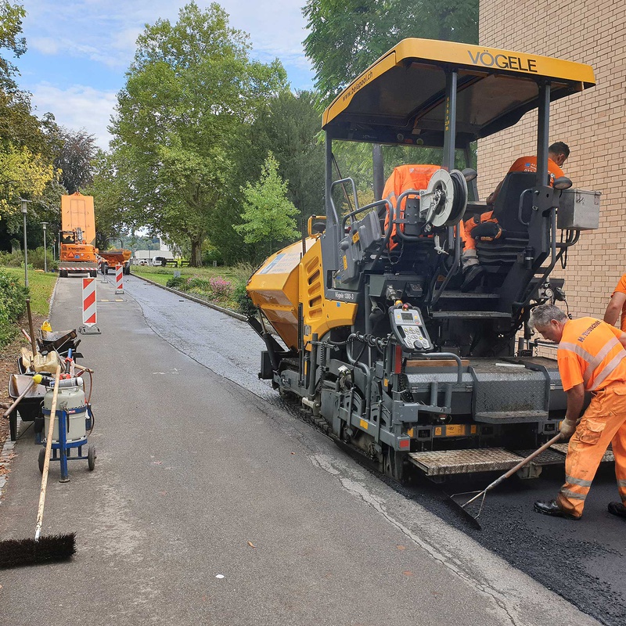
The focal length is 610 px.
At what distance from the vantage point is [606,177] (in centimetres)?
809

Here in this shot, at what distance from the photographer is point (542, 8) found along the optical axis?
918 centimetres

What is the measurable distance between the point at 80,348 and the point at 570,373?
32.9 ft

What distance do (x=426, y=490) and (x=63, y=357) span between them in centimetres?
434

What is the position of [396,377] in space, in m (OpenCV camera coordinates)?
(0.64, 0.50, 4.69)

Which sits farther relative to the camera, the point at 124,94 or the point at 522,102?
the point at 124,94

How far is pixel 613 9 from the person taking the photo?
7.98 metres

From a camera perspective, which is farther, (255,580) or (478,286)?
(478,286)

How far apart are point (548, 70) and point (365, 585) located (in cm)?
408

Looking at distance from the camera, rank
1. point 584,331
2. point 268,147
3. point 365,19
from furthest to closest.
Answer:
1. point 268,147
2. point 365,19
3. point 584,331

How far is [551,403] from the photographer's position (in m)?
4.98

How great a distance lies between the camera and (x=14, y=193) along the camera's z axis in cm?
1805

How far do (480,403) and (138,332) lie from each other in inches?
447

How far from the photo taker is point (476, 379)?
15.5 ft

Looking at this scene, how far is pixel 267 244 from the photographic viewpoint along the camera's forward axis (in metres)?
29.4

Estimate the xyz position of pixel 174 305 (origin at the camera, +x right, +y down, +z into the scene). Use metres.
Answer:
(-4.75, -0.26, 20.97)

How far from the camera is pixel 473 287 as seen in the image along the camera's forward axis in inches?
219

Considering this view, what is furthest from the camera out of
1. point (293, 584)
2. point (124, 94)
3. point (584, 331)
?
point (124, 94)

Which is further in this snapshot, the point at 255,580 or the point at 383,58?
the point at 383,58

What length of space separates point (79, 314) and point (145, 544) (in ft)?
49.0

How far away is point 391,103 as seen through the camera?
5805 mm

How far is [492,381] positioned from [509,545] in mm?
1276

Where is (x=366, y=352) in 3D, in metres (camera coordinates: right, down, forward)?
(0.48, 0.35, 5.45)
